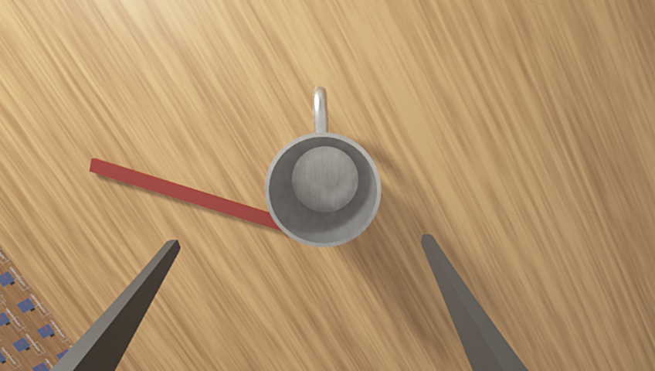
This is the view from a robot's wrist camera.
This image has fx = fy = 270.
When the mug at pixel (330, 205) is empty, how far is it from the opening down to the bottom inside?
6 cm.
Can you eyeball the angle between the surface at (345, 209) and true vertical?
9 degrees.
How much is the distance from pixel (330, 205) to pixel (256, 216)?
7 cm.
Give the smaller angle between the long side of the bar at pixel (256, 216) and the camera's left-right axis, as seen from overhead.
18 degrees.
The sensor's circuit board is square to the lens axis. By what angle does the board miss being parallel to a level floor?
9 degrees.
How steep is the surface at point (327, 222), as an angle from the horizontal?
83 degrees.
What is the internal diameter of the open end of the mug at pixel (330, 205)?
7 cm.
